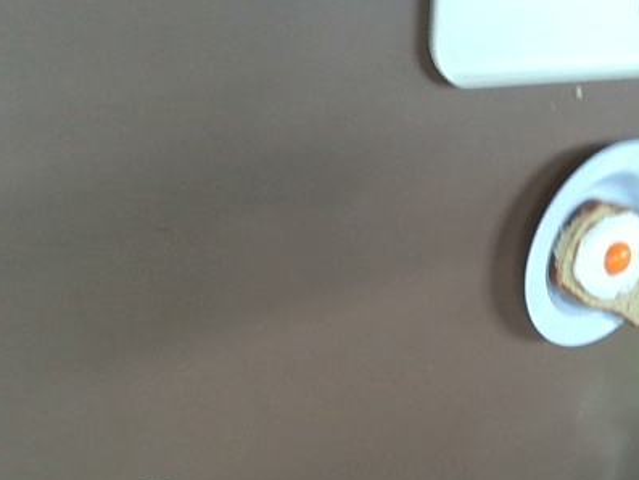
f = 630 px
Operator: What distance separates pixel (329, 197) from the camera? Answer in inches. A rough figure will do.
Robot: Roughly 19 in from the viewpoint.
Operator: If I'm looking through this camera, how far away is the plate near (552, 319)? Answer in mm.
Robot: Around 613 mm.
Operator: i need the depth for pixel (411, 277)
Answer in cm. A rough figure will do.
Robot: About 55 cm from the camera.
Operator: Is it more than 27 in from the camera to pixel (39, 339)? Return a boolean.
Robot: false
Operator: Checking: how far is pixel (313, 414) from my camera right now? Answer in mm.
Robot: It's about 557 mm away.
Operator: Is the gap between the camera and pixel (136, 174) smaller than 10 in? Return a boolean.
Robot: false
